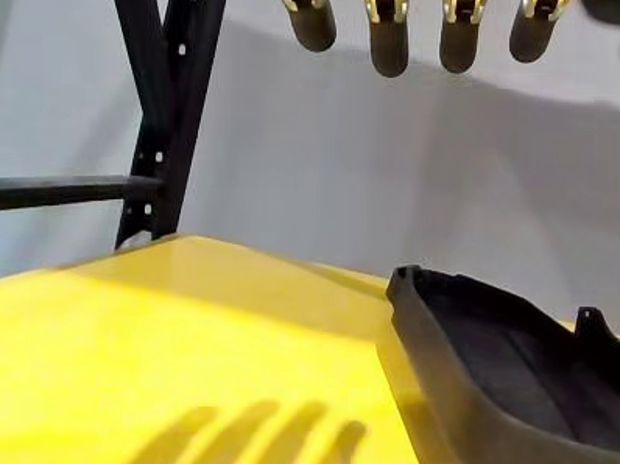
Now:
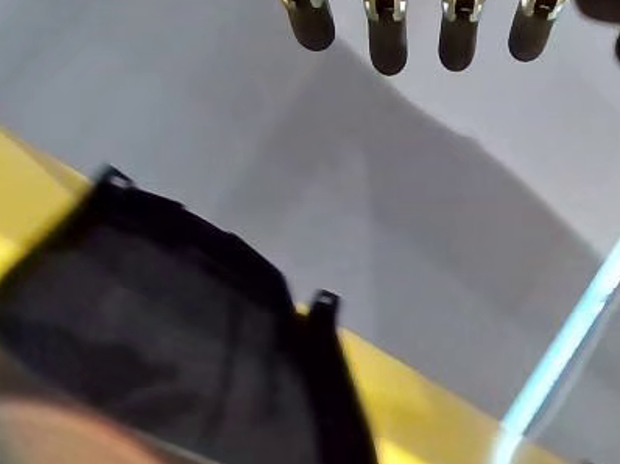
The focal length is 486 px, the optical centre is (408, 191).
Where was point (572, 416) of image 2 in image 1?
out of view
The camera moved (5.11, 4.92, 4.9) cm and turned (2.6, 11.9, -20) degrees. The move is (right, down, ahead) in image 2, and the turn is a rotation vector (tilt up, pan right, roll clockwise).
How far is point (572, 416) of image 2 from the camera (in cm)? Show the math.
Match in image 1: out of view, so can't triangulate
Estimated depth ≈ 65.7 cm
